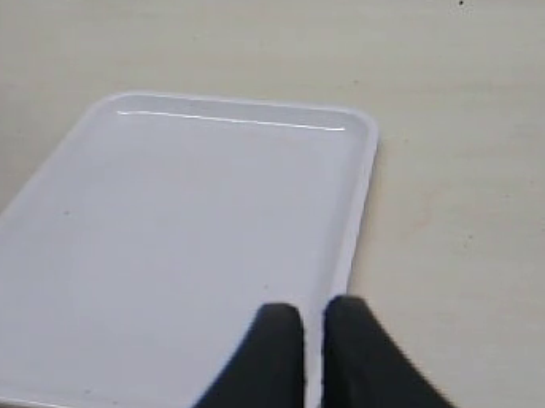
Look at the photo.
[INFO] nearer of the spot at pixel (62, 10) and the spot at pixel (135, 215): spot at pixel (135, 215)
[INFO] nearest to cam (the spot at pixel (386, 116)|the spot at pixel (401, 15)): spot at pixel (386, 116)
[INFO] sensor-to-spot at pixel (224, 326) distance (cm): 37.7
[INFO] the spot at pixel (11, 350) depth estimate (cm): 37.1
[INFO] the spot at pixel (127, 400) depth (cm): 34.3
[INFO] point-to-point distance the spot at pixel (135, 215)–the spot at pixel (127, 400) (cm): 13.3
